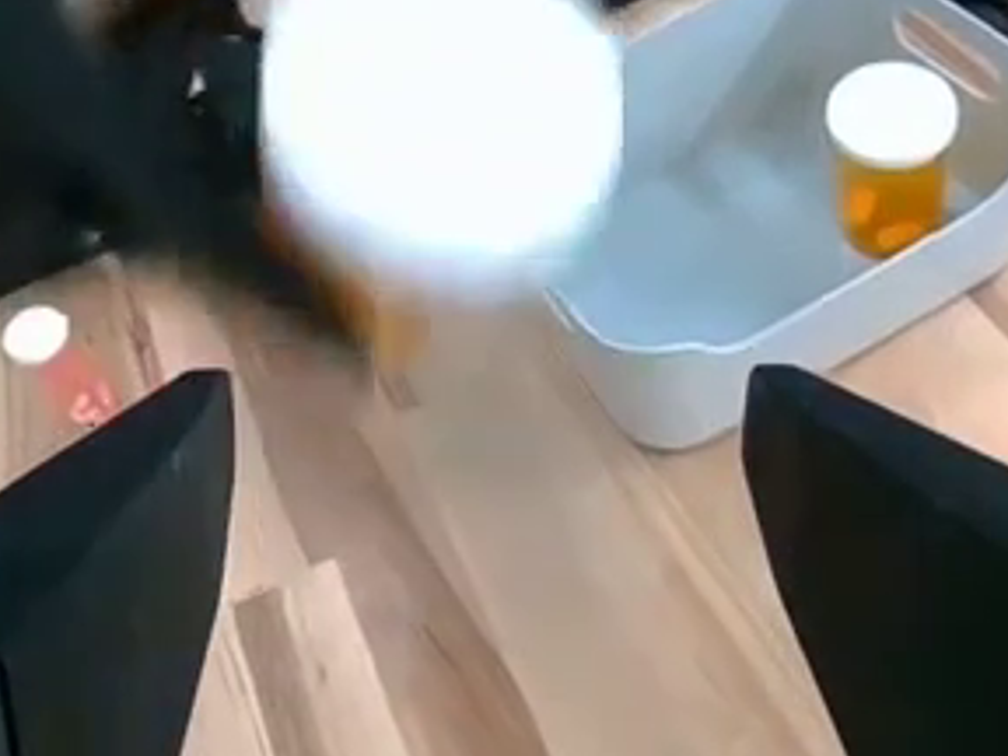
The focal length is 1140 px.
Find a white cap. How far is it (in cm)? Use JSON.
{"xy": [890, 106], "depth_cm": 42.6}
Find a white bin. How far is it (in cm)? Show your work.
Position in the image: (719, 285)
Opposite edges: (696, 11), (884, 334)
Span in the image = √((884 − 696)² + (334 − 11)²) = 374 px
True span ≈ 15.4 cm
Depth = focal length × true span / span in the image = 1140 × 15.4 / 374 = 46.9 cm
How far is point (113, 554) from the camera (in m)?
0.07
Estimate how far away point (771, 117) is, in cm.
51.7
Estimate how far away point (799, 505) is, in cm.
9.3
